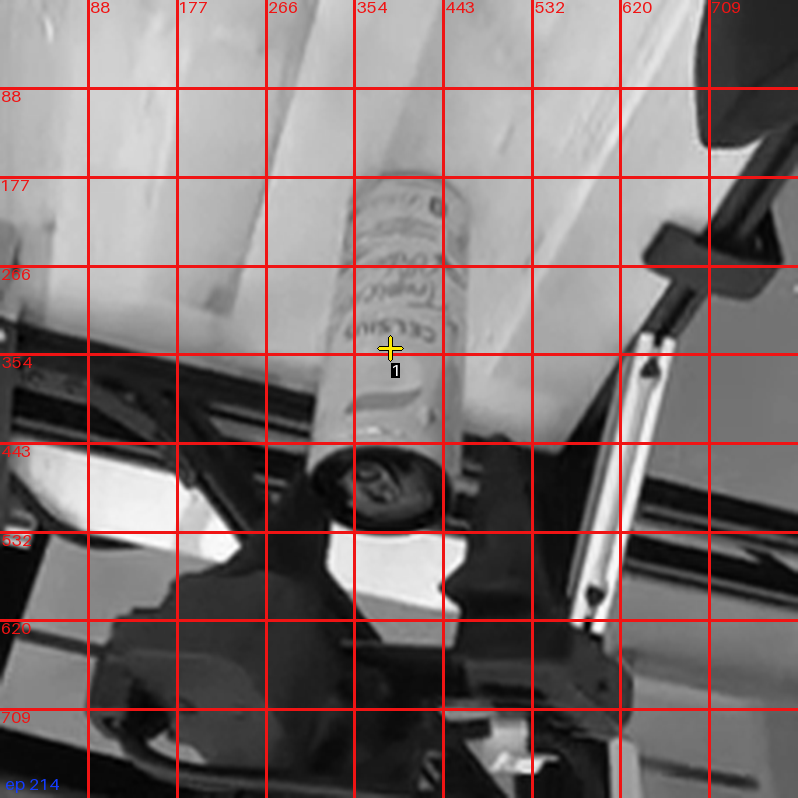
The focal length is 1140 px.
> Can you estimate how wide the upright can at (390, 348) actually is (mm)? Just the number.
56
